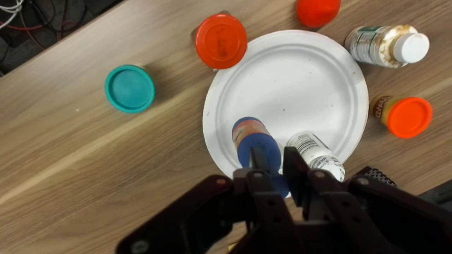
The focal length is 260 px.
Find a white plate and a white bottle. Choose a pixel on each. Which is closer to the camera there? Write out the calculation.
White plate: at (294, 85), depth: about 34.1 cm
White bottle: at (388, 46), depth: about 25.4 cm
Compare the depths: 25.4 < 34.1
Answer: white bottle
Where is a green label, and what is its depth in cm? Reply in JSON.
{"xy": [368, 28], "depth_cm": 29.3}
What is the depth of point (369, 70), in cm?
34.3
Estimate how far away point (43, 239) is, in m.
0.393
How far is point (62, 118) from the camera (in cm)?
33.2
